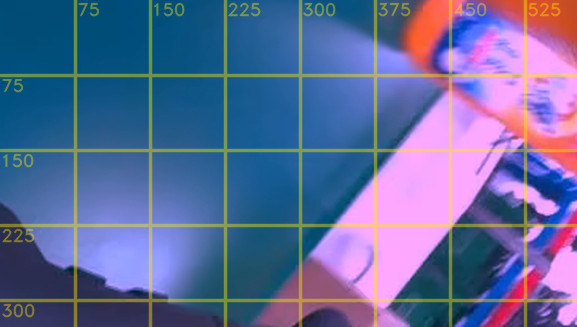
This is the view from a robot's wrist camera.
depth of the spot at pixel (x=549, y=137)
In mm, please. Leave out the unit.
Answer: 551
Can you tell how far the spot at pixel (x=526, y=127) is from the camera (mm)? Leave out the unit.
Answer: 563
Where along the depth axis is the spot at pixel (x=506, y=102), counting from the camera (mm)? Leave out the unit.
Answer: 568
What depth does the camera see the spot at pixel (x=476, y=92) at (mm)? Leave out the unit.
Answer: 587
